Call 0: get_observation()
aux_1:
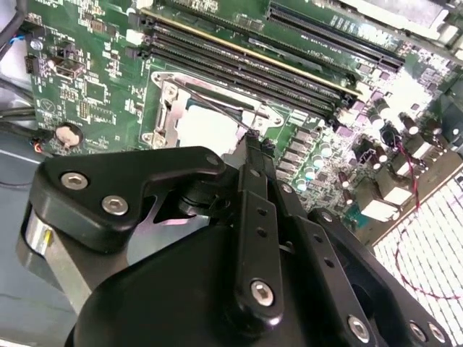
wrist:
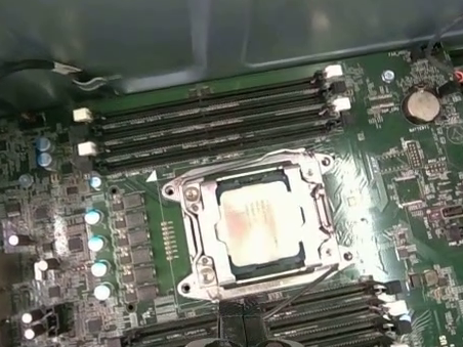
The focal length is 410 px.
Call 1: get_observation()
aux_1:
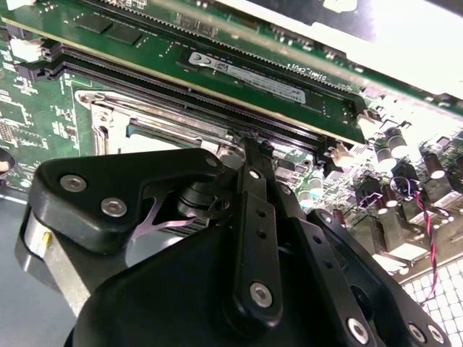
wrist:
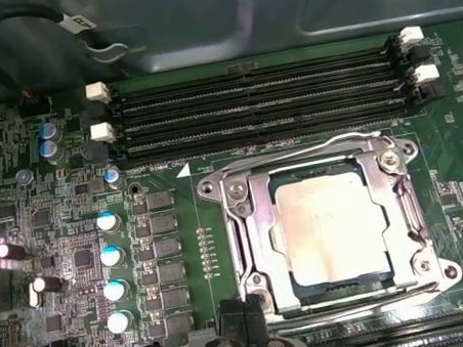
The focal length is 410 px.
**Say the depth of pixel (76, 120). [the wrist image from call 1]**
Roughly 191 millimetres

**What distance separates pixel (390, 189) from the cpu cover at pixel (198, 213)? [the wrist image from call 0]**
Roughly 115 millimetres

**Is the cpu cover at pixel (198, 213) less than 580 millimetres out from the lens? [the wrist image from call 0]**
Yep

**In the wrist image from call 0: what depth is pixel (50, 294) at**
Roughly 224 millimetres

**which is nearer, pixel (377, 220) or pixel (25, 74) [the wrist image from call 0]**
Pixel (25, 74)

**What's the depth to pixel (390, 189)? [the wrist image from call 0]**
Roughly 245 millimetres

